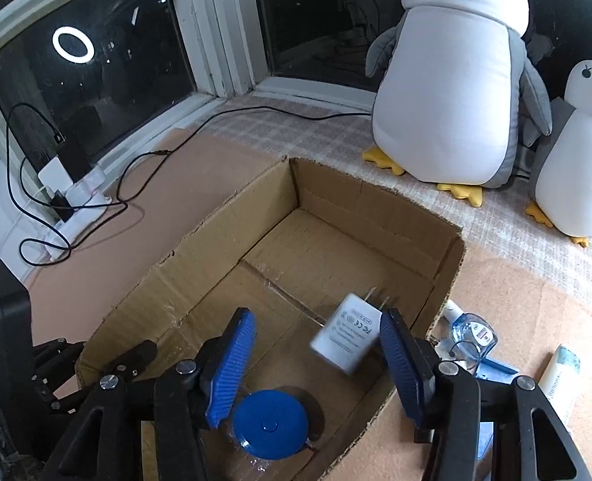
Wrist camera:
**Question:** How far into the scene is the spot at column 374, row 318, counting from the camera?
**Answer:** I'd estimate 6.8 in.

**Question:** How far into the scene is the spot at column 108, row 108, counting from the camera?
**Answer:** I'd estimate 14.5 in.

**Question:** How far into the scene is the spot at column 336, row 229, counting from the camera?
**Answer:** I'd estimate 10.1 in.

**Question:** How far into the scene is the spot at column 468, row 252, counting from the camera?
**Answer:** I'd estimate 8.9 in.

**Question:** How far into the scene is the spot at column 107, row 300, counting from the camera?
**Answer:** I'd estimate 9.8 in.

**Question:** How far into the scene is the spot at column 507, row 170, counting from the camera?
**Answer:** I'd estimate 9.1 in.

